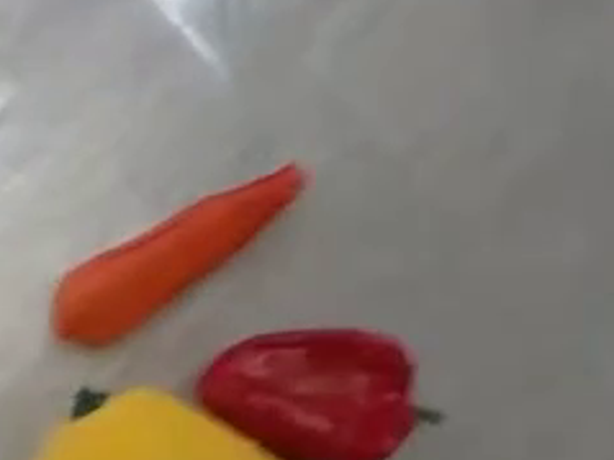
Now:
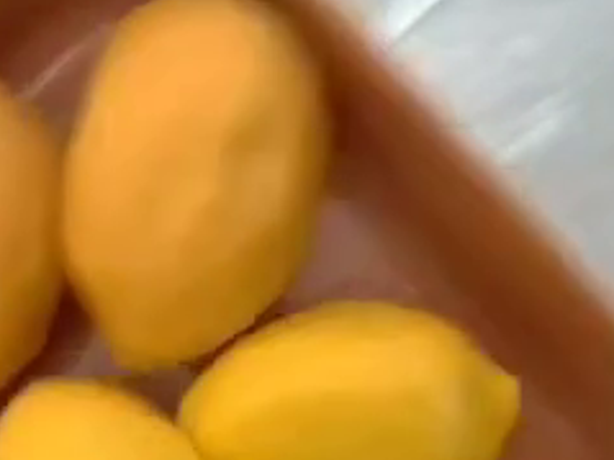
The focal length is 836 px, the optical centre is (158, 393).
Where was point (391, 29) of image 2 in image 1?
out of view
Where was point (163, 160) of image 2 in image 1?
out of view
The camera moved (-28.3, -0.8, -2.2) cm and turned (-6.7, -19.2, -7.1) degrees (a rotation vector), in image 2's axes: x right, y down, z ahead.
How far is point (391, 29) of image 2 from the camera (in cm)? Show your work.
Match in image 1: out of view, so can't triangulate
Estimated depth ≈ 20.3 cm
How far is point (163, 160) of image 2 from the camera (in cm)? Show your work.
Match in image 1: out of view, so can't triangulate
Estimated depth ≈ 15.7 cm
